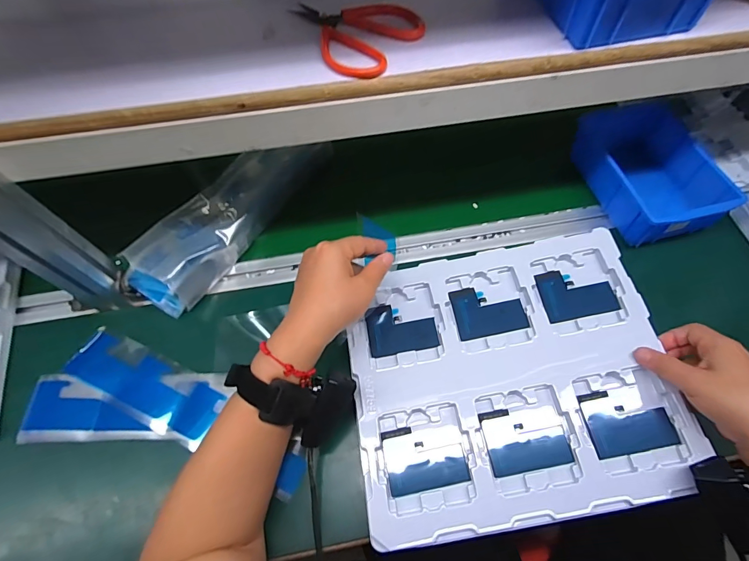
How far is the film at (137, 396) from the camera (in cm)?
42.8
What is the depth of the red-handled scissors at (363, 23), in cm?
35.6
